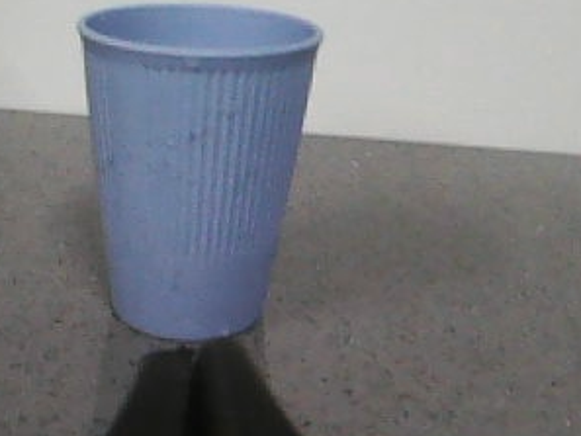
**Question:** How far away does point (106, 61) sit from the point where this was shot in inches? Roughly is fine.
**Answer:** 11 inches

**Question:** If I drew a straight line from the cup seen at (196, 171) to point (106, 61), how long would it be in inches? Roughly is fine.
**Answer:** 2 inches

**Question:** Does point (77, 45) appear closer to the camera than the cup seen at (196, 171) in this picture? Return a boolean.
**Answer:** false

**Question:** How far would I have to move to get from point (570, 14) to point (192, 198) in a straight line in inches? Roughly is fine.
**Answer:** 13 inches

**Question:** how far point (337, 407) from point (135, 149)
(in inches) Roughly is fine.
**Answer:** 4 inches

